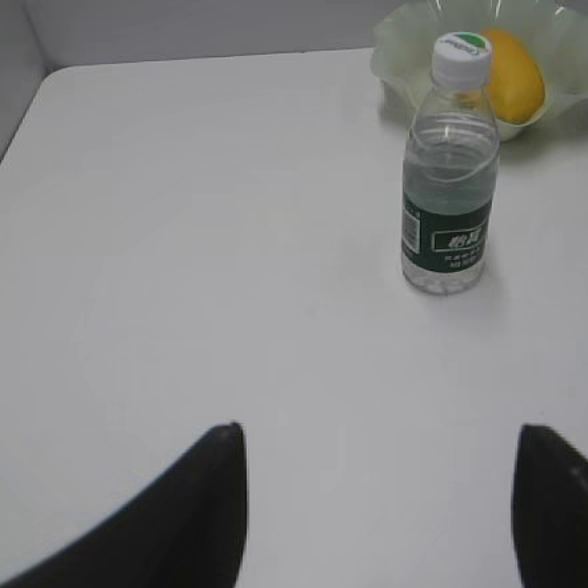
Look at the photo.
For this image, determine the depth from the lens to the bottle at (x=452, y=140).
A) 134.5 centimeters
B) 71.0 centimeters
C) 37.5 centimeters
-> C) 37.5 centimeters
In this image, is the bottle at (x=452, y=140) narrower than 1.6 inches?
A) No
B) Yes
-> A) No
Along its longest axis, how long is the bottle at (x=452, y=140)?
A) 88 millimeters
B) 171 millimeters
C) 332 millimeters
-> B) 171 millimeters
